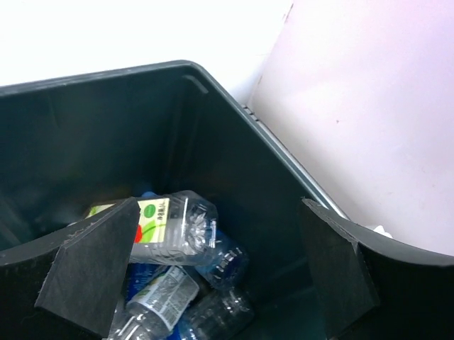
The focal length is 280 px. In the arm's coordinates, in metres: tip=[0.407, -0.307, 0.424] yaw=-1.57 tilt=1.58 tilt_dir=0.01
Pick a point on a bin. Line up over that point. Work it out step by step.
Bin: at (112, 134)
Where the gripper would land: (159, 322)
Gap right in the picture ≈ -0.100 m
Gap up in the picture ≈ 0.174 m
Picture right, in the arm's axes = (cos(yaw), sin(yaw)) = (cos(-1.57), sin(-1.57)) = (0.001, -1.000)
Picture up, in the arm's axes = (-sin(yaw), cos(yaw)) = (1.000, 0.001)
Move = gap right * picture right + gap up * picture up = -0.100 * (0.001, -1.000) + 0.174 * (1.000, 0.001) = (0.174, 0.100) m
Goal = tip + move = (0.407, -0.307) + (0.174, 0.100) = (0.581, -0.207) m
Length of the move = sqrt(0.174^2 + 0.100^2) = 0.201 m
Lined up before the move (within 0.02 m)? 0.201 >= 0.02, so no
